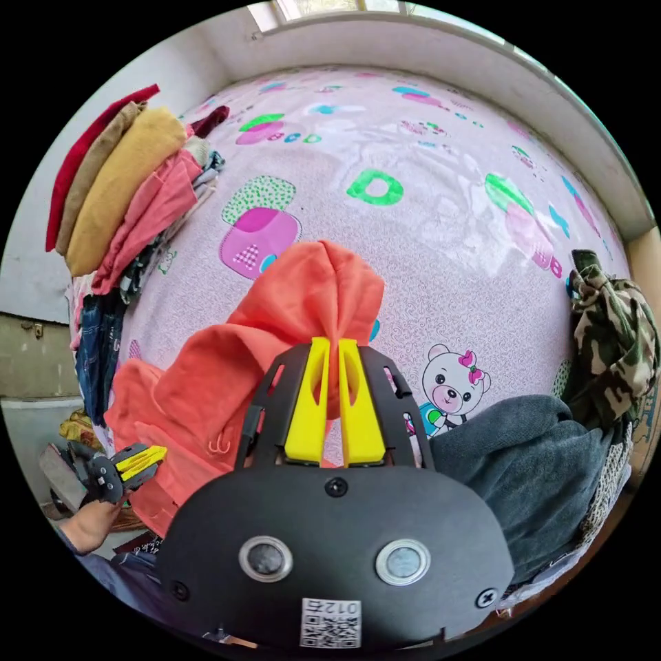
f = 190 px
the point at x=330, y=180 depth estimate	31.6cm
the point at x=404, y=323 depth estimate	27.6cm
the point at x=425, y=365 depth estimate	26.5cm
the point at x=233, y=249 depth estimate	32.8cm
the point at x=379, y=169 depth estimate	30.5cm
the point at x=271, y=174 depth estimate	33.8cm
